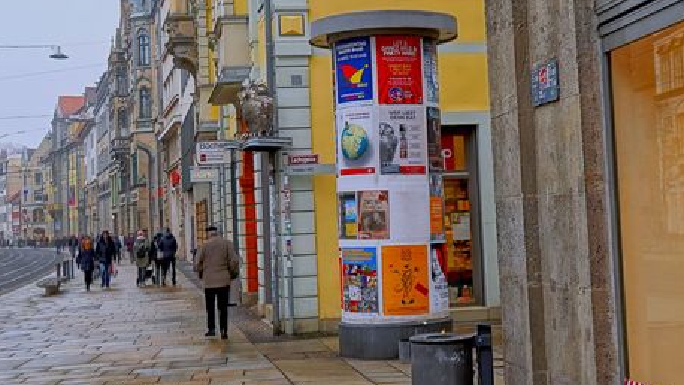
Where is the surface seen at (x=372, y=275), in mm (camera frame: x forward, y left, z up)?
(14113, -385, -1024)

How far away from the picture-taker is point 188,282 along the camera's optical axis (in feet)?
122

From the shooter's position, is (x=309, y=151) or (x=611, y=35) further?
(x=309, y=151)

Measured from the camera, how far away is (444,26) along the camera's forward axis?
45.8 feet

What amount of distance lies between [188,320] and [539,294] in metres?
15.8

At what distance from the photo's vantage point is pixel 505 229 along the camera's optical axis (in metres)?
6.79

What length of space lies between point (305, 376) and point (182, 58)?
22.2m

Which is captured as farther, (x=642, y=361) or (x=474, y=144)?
(x=474, y=144)

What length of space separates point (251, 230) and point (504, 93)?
16780 millimetres

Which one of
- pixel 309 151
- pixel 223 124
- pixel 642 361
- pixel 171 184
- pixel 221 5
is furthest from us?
pixel 171 184

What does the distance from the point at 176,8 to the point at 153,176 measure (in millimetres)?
29668

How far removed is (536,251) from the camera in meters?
6.48

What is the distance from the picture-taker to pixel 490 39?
6.92m

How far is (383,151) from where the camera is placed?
45.7ft

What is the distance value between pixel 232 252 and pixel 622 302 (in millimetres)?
11498

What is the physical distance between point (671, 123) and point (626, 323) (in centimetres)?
105

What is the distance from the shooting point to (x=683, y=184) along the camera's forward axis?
5.28 m

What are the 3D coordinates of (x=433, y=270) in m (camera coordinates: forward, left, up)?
(14.26, -1.16, -0.98)

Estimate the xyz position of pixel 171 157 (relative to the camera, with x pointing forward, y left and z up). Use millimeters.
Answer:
(54622, 8131, 1695)

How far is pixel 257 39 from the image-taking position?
1938cm

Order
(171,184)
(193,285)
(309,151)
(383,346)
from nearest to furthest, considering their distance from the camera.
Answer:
(383,346), (309,151), (193,285), (171,184)

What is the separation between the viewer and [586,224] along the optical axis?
5682mm
